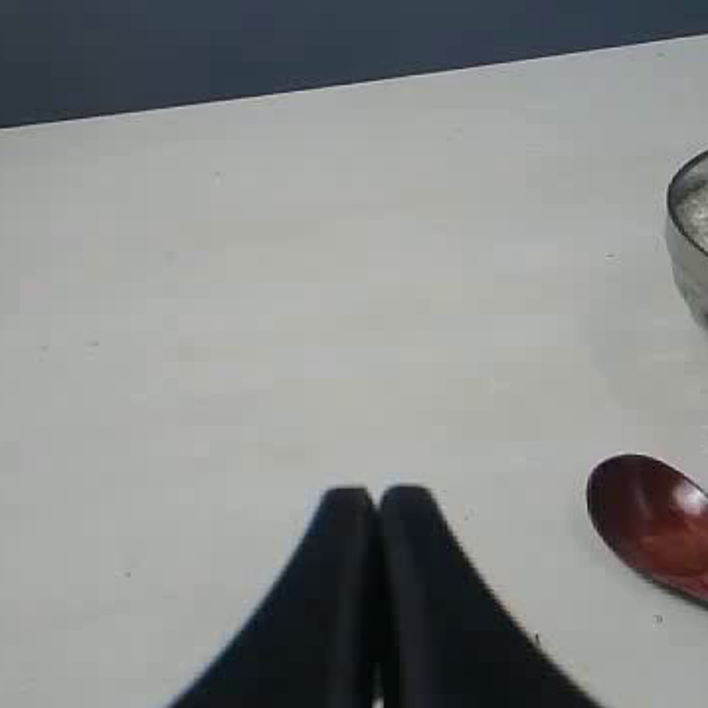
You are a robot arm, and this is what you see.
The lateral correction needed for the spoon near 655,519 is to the right.
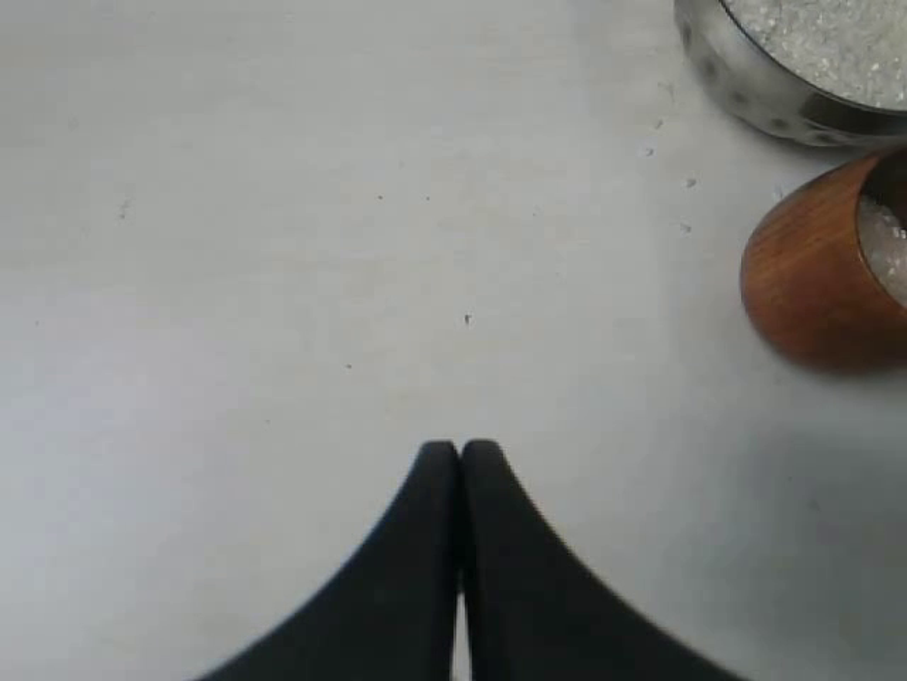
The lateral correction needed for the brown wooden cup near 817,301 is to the right.
